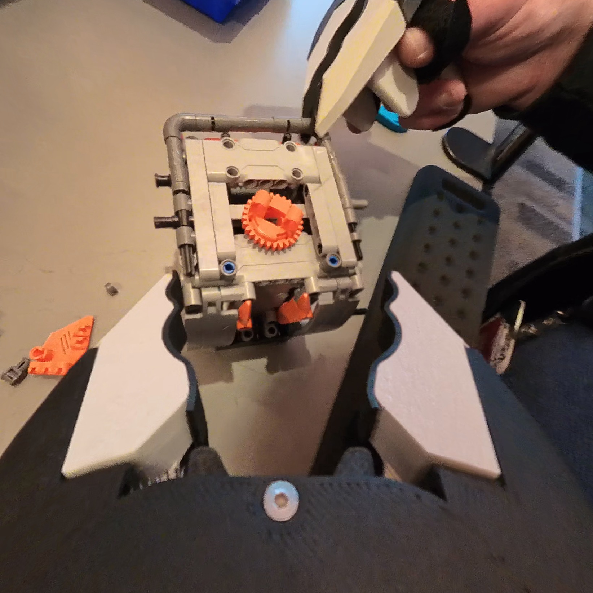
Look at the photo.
is point (193, 276) more distant from the lens than point (298, 34) Answer: No.
Say which is nearer to the lens: point (436, 15) or point (165, 115). Answer: Point (436, 15).
Identify whichever of point (434, 28) and point (380, 392) lies farther from the camera. Answer: Point (434, 28).
From where this photo was taken, how far away is point (102, 299)? (in cm) Answer: 19.7 cm.
Could you tell me how far apart point (380, 392) and point (436, 15) really are? (in cm) Answer: 19.6 cm.
